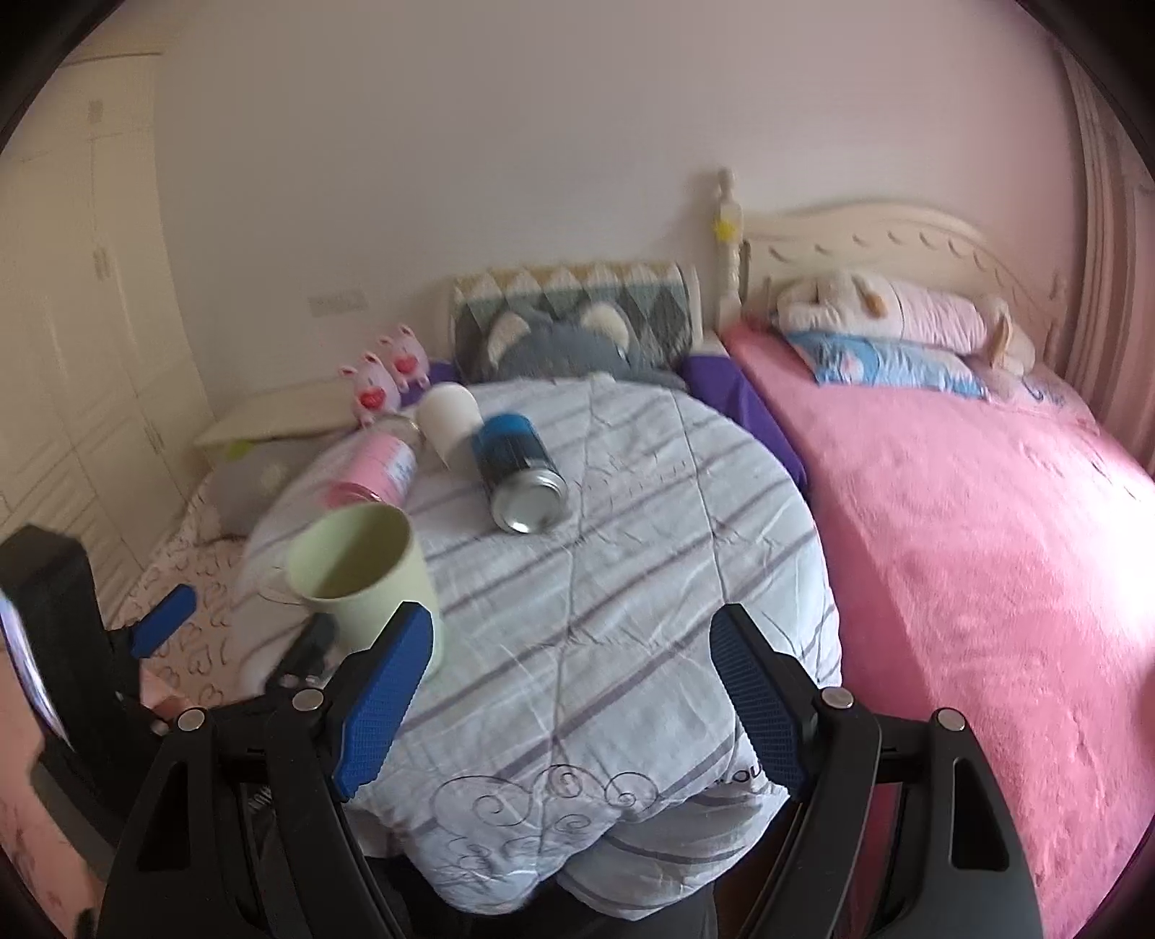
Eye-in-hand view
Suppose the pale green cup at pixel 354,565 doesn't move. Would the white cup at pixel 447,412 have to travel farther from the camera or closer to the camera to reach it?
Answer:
Closer.
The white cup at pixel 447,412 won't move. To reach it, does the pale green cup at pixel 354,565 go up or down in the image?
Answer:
Up.
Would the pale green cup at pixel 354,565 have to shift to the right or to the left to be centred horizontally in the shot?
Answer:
Right.
